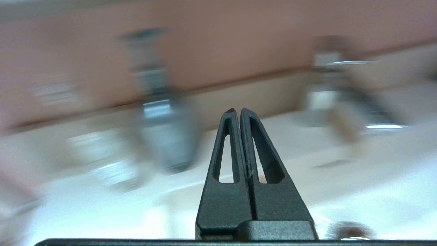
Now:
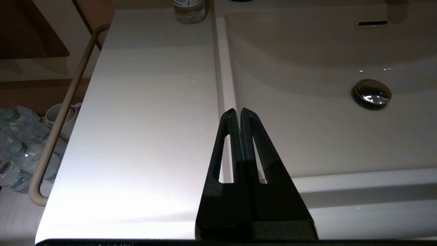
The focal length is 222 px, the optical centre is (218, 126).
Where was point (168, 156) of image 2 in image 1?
out of view
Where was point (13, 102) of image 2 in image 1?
out of view
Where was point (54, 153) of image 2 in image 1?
out of view
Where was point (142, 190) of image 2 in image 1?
out of view
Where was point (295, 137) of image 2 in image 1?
out of view
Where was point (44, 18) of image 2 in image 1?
out of view
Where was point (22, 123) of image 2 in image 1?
out of view
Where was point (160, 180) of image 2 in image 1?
out of view
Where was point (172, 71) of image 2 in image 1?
out of view
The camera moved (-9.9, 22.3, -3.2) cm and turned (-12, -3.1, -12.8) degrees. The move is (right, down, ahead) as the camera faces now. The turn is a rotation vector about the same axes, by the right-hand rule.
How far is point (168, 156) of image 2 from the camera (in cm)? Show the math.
Same point in image 1: out of view, so can't triangulate
Depth by eye ≈ 29.9 cm
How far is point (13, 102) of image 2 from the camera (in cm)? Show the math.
Same point in image 1: out of view, so can't triangulate
Depth by eye ≈ 77.5 cm
